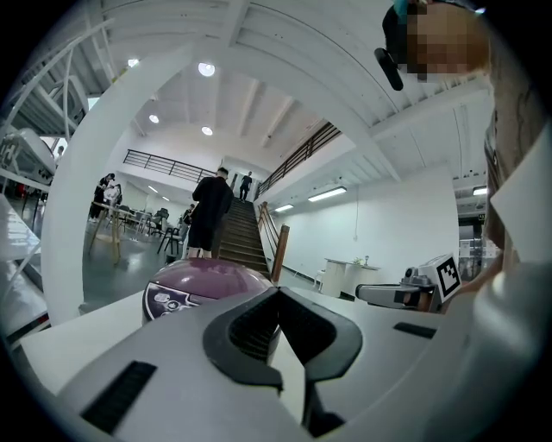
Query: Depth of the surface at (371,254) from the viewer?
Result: Roughly 215.5 cm.
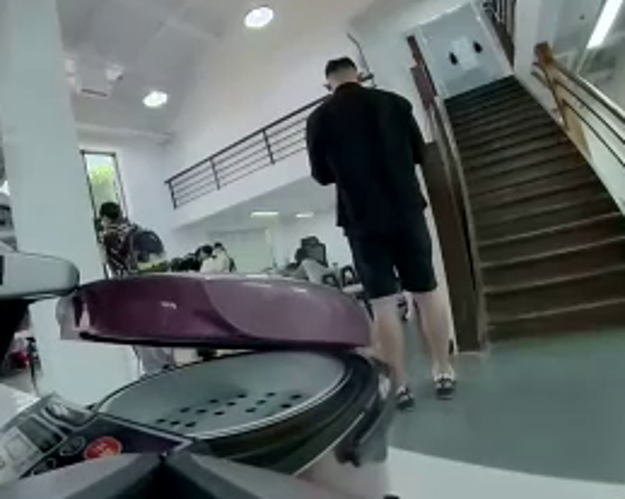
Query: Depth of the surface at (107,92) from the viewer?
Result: Roughly 606.5 cm.
